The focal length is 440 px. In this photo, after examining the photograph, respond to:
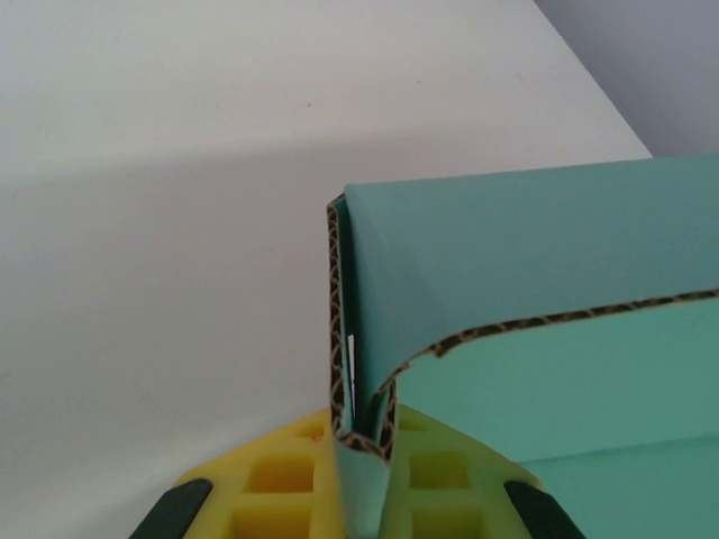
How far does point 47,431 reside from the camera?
0.186m

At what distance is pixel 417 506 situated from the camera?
58mm

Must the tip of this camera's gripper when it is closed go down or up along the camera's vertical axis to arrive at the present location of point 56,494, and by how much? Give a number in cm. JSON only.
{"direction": "down", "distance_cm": 5.7}

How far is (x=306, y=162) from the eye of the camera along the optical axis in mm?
314

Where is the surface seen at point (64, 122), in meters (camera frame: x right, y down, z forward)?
(-0.168, -0.085, 0.252)

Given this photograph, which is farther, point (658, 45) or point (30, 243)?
point (658, 45)

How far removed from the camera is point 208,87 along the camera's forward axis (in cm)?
30.8

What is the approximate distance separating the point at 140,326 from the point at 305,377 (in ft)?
0.291

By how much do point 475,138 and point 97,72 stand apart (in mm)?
308

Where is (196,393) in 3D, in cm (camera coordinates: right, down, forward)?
(-7.9, 6.1, 21.6)

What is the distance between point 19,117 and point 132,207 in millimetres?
79

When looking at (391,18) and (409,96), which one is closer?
(409,96)

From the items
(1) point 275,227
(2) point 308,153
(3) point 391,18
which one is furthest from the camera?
(3) point 391,18

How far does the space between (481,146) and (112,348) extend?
34.4 centimetres

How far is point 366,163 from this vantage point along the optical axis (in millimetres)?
338

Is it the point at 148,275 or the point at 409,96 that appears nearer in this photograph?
the point at 148,275

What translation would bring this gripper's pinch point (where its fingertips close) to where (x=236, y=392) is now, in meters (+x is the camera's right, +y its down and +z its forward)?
(-0.063, 0.028, 0.131)

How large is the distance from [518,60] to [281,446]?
0.566 metres

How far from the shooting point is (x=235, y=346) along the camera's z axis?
23.5 cm

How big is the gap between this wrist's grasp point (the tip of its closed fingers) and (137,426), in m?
0.153

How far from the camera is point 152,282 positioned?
232mm

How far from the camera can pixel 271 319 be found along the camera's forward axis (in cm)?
25.0

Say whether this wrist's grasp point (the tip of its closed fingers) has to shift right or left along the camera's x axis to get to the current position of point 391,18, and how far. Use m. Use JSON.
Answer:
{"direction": "right", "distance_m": 0.035}

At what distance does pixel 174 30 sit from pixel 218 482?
0.346 m

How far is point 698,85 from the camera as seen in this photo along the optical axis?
0.526 meters

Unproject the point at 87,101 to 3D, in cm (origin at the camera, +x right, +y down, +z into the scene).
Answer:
(-16.3, -10.2, 26.4)

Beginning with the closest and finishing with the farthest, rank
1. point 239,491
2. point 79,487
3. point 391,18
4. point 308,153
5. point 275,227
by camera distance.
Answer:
point 239,491 → point 79,487 → point 275,227 → point 308,153 → point 391,18
